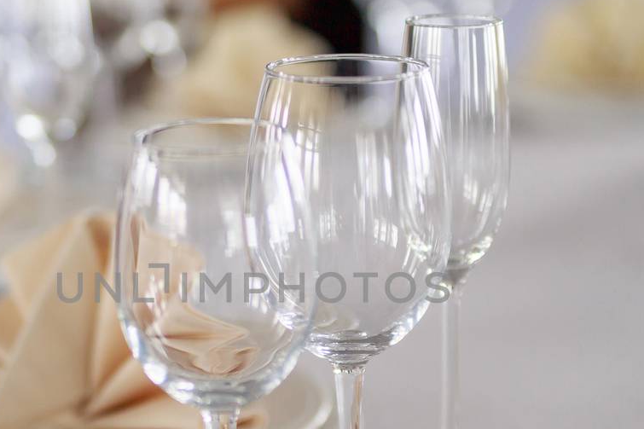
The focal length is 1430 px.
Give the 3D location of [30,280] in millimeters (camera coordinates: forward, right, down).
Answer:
(1075, -221, 50)

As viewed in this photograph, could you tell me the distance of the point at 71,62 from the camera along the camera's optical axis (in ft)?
5.02

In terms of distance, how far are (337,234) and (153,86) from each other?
7.08 feet

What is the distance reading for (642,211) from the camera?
1.74m

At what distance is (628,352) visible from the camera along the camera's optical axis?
125cm

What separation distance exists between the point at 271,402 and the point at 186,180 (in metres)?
0.38

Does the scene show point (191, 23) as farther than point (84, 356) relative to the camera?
Yes

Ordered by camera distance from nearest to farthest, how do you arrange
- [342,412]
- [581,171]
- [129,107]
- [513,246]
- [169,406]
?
[342,412] < [169,406] < [513,246] < [581,171] < [129,107]

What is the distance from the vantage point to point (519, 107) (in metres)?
2.25

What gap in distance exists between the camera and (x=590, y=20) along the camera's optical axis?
221cm

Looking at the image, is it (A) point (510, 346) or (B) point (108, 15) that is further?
(B) point (108, 15)

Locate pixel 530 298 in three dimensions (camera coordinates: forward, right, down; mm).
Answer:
(1426, 206, 83)

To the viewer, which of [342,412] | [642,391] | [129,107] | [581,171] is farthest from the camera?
[129,107]

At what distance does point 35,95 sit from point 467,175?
2.35 feet

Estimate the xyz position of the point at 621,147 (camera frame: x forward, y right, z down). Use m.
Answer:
(2.09, 0.43, -0.09)

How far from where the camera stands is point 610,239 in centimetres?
163

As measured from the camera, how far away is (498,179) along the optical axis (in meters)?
0.90

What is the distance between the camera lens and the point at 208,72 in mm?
1985

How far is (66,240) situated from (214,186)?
377mm

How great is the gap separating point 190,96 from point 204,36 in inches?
32.3

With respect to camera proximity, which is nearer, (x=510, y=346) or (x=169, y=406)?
(x=169, y=406)

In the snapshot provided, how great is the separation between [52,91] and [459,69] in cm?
72

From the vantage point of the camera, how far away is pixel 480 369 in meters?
1.21
